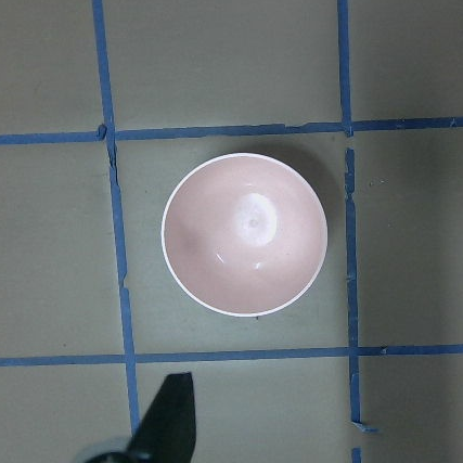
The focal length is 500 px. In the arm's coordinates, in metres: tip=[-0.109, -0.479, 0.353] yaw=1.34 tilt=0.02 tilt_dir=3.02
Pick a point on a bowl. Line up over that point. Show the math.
Bowl: at (244, 229)
Where the gripper would land: (321, 235)
Offset right in the picture ≈ -0.077 m
Offset up in the picture ≈ 0.001 m
Picture right, in the arm's axes = (cos(yaw), sin(yaw)) = (cos(1.34), sin(1.34)) = (0.229, 0.973)
Picture up, in the arm's axes = (-sin(yaw), cos(yaw)) = (-0.973, 0.229)
Move = offset right * picture right + offset up * picture up = -0.077 * (0.229, 0.973) + 0.001 * (-0.973, 0.229) = (-0.019, -0.075) m
Goal = tip + move = (-0.109, -0.479) + (-0.019, -0.075) = (-0.128, -0.554) m
Distance to move = sqrt((-0.019)^2 + (-0.075)^2) = 0.077 m
Lined up before the move (within 0.02 m)? 0.077 >= 0.02, so no
